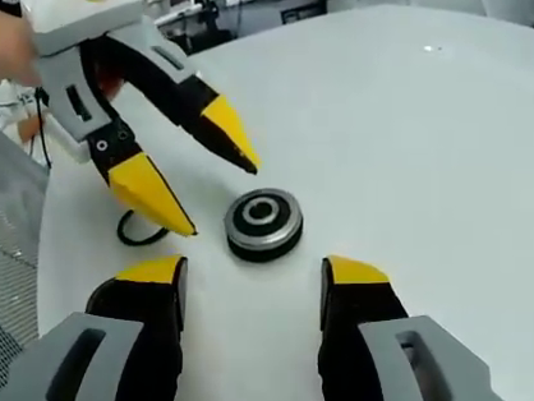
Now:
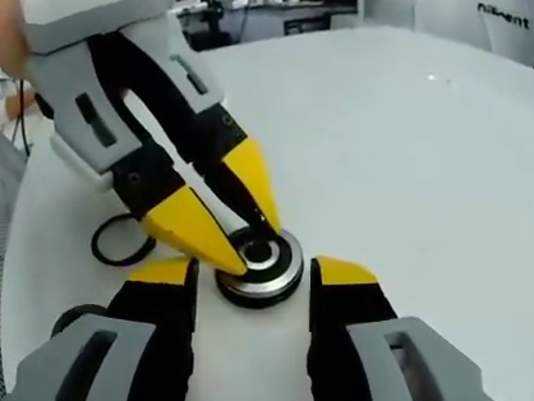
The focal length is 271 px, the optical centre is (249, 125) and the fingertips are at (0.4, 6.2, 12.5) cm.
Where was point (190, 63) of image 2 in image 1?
[168, 49]
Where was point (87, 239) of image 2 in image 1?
[112, 227]
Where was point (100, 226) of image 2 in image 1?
[123, 215]
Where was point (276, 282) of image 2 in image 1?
[276, 234]
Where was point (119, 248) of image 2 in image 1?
[141, 230]
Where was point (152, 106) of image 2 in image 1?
[144, 89]
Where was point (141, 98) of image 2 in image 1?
[134, 85]
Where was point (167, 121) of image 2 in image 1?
[158, 99]
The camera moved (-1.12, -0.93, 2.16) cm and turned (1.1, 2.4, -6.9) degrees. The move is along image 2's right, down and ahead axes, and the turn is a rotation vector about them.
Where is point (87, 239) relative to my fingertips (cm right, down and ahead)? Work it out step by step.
Same point in image 1: (112, 227)
Lens distortion: too large to triangulate
Depth ≈ 14.3 cm
Right of the camera ≈ -10.6 cm
Down from the camera ≈ 7.5 cm
From the fingertips = (right, down, depth) − fingertips = (-10.6, 7.5, 14.3) − (0.4, 6.2, 12.5) = (-11.0, 1.3, 1.8) cm
Between the fingers? no
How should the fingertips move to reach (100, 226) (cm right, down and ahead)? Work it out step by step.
Same point in image 1: (123, 215)
Lens distortion: too large to triangulate
Depth ≈ 15.4 cm
Right of the camera ≈ -10.1 cm
Down from the camera ≈ 6.9 cm
From the fingertips = (right, down, depth) − fingertips = (-10.1, 6.9, 15.4) − (0.4, 6.2, 12.5) = (-10.5, 0.7, 2.9) cm
Between the fingers? no
